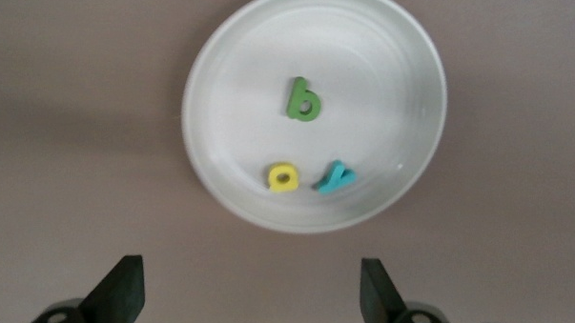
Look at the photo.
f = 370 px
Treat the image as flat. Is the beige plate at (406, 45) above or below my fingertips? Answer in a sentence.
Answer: In the image, the beige plate at (406, 45) is above the fingertips.
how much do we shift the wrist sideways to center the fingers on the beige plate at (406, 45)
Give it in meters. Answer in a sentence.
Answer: I'd say 0.105 metres right.
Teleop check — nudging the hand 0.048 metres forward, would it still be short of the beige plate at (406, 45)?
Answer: Yes
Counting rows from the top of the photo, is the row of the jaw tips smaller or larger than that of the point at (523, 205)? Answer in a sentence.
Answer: The row number is larger for the jaw tips.
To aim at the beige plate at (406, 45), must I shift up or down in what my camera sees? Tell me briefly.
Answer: Should be up.
